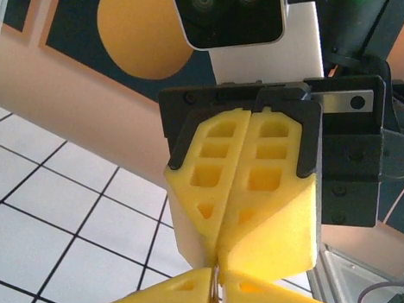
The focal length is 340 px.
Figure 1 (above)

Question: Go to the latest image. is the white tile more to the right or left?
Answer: Left

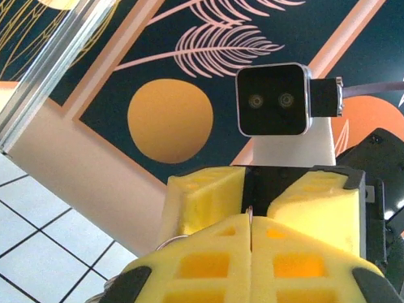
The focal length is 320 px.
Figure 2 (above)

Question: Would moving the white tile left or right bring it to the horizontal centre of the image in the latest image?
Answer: Right

